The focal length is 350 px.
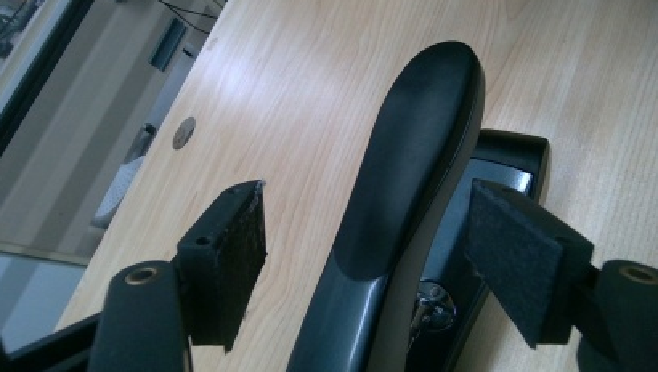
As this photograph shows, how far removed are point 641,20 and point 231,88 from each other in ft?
1.261

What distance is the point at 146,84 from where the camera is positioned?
139.9 centimetres

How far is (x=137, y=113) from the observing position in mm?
1406

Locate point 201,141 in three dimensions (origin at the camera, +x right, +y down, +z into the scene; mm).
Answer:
(-158, -55, 432)

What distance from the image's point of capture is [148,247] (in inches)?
16.30

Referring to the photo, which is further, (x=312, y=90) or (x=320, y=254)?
(x=312, y=90)

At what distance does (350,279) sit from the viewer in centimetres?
12.2

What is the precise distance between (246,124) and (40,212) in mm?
1249

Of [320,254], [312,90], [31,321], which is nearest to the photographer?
[320,254]

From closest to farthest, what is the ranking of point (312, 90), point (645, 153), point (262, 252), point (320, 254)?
point (262, 252) → point (645, 153) → point (320, 254) → point (312, 90)

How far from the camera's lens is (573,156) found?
7.14 inches

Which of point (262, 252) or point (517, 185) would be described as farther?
point (517, 185)

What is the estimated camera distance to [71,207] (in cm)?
128.9

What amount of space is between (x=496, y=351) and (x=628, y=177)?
0.105 metres

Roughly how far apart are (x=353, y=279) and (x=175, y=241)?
0.316 m

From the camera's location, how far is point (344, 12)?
353 mm

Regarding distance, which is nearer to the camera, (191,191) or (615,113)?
(615,113)

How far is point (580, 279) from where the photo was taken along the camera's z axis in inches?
2.59

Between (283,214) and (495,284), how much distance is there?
22.5 cm

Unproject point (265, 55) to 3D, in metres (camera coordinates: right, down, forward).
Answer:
(-0.076, -0.157, 0.416)

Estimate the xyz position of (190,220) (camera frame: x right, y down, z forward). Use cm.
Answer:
(-15.1, 3.8, 38.0)

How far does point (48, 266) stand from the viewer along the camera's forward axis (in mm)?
1225

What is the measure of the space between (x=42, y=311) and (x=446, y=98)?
1603mm
